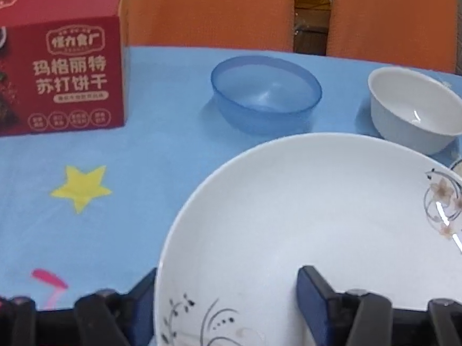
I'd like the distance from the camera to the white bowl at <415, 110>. 41.3 centimetres from the camera.
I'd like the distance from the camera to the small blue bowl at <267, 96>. 40.4 centimetres from the camera.
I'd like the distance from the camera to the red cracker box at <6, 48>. 26.1 centimetres from the camera.
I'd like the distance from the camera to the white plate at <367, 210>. 18.2 centimetres from the camera.
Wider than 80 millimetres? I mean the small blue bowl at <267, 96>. yep
